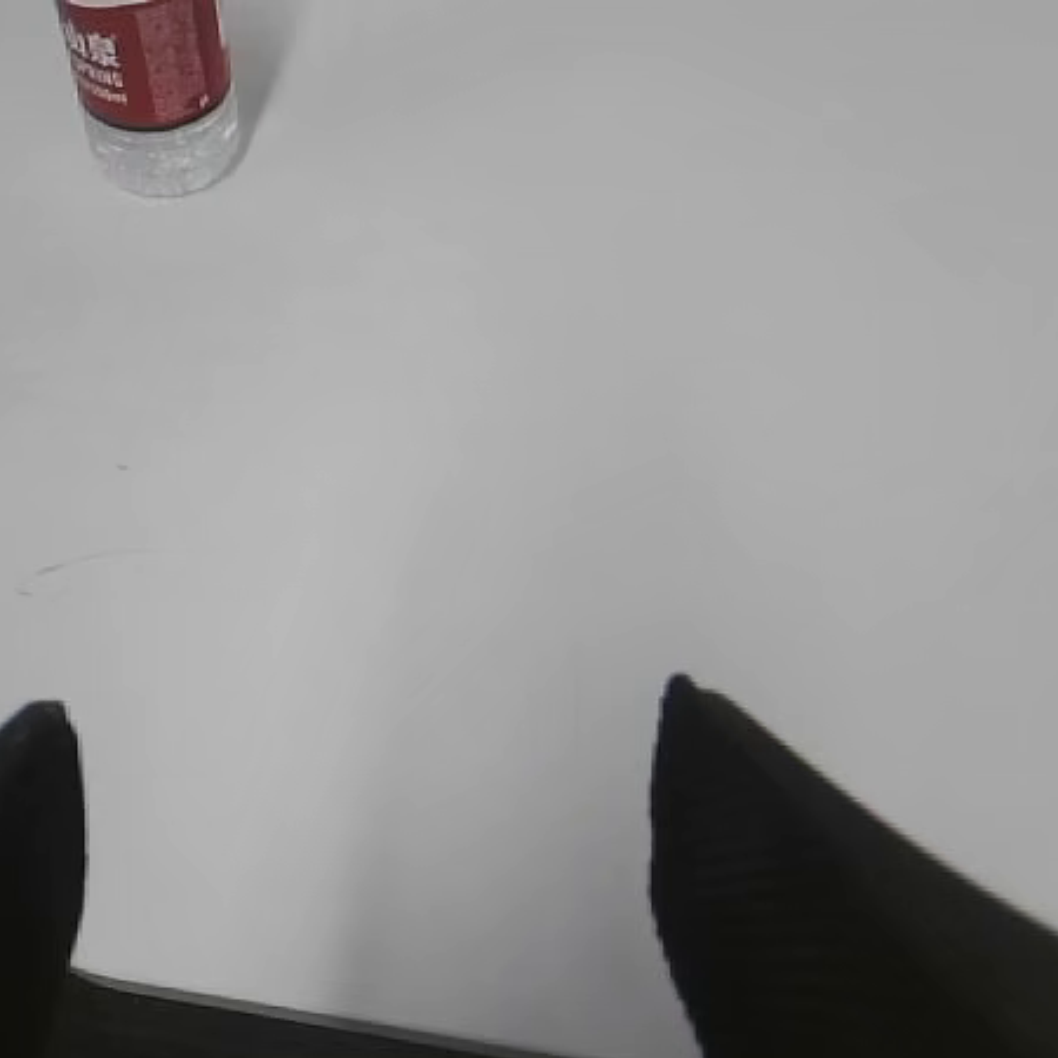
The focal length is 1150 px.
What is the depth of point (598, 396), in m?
0.414
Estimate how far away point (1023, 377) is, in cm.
41.4
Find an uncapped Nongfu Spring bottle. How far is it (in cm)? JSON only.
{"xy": [151, 83], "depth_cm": 42.7}
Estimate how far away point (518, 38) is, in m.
0.528
